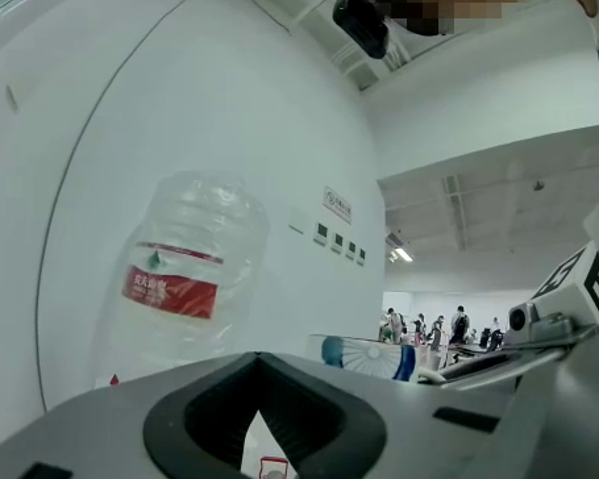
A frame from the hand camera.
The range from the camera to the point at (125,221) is 14 in.
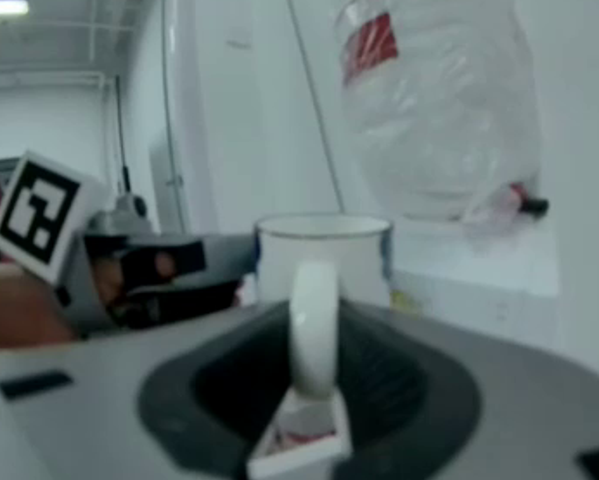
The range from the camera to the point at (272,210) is 33 in.
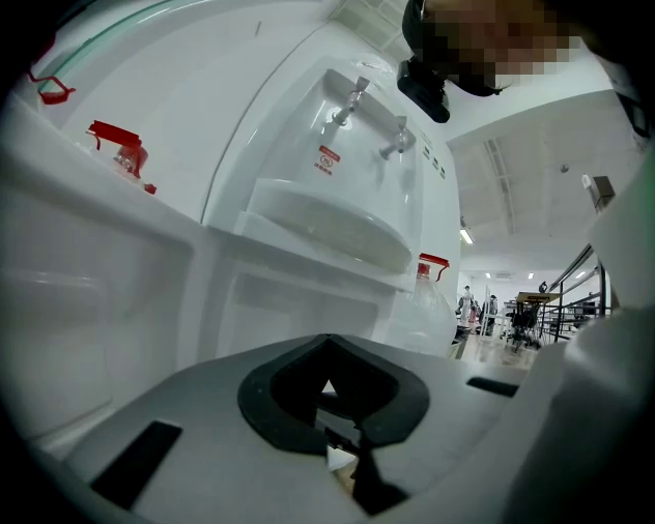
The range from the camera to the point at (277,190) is 5 in.
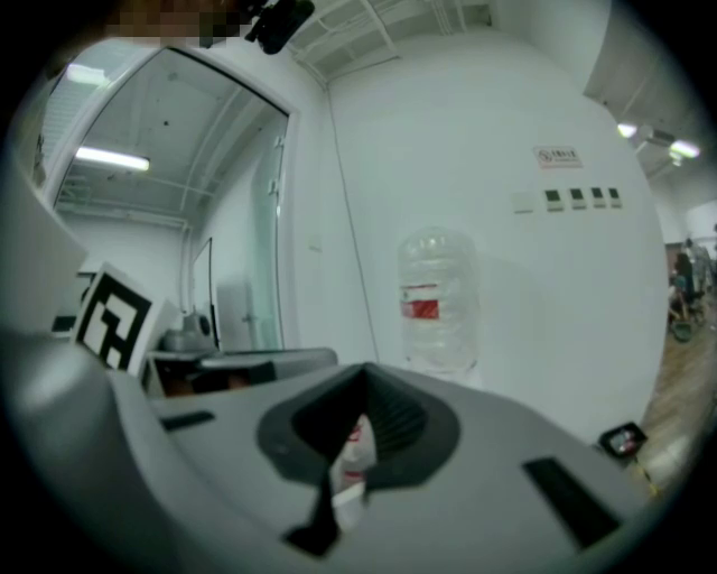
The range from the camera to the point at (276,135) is 33 in.
